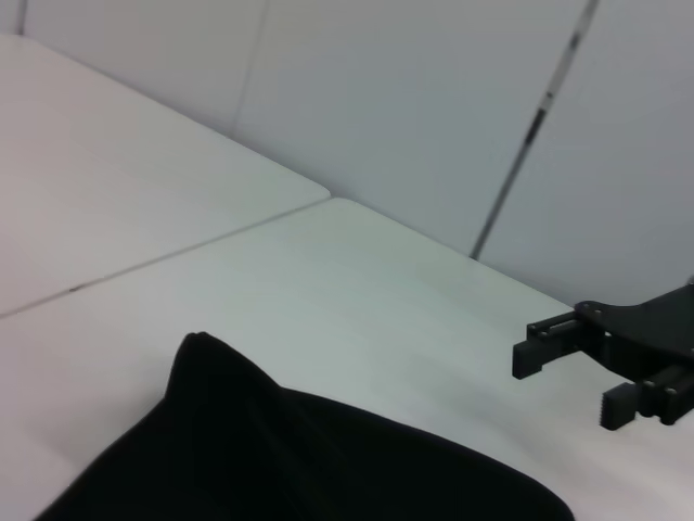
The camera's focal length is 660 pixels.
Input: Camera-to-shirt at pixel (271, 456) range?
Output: Approximately 35.7cm
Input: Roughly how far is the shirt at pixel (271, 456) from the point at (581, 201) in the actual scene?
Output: Approximately 51.8cm
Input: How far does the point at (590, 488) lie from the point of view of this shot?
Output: Approximately 46.3cm
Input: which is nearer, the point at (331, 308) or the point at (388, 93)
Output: The point at (331, 308)
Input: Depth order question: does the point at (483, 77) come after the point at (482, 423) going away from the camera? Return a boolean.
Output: True
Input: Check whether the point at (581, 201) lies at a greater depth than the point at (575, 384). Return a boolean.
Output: True
